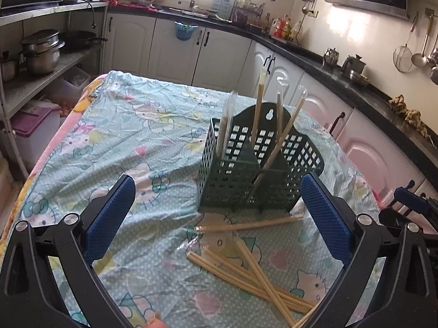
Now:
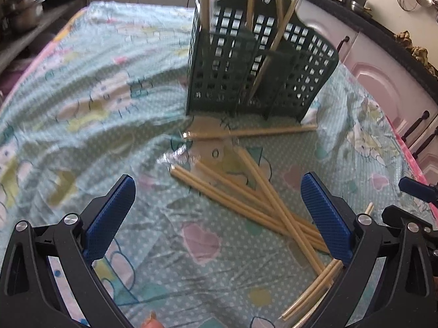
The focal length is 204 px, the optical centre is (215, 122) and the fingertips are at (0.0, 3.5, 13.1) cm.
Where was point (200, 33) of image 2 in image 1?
[214, 159]
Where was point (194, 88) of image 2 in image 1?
[206, 193]
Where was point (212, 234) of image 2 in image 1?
[216, 299]
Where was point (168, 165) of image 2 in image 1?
[185, 251]
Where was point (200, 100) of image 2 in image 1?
[210, 200]
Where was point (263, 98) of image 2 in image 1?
[260, 196]
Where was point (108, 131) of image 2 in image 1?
[138, 222]
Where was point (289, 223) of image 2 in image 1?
[271, 292]
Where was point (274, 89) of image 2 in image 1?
[269, 192]
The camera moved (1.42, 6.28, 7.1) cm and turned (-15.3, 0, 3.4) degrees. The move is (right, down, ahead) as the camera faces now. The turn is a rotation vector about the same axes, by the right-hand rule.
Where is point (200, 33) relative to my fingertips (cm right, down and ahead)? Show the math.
In image 1: (214, 159)
Lens distortion: too large to triangulate
Depth by eye: about 17.5 cm
Right of the camera: about -1.4 cm
Down from the camera: about -8.2 cm
From the fingertips = (right, down, depth) - fingertips = (-1.4, -8.2, 17.5) - (0.0, 3.5, 13.1) = (-1.4, -11.7, 4.4) cm
Between the fingers? no
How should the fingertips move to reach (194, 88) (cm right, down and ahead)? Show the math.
In image 1: (206, 193)
Lens distortion: too large to triangulate
Depth by eye: about 22.4 cm
Right of the camera = (x - centre x) * depth / focal length = (194 - 215) * 22.4 / 204 = -2.3 cm
Down from the camera = (y - centre y) * depth / focal length = (88 - 122) * 22.4 / 204 = -3.7 cm
From the fingertips = (right, down, depth) - fingertips = (-2.3, -3.7, 22.4) - (0.0, 3.5, 13.1) = (-2.3, -7.2, 9.3) cm
Between the fingers? no
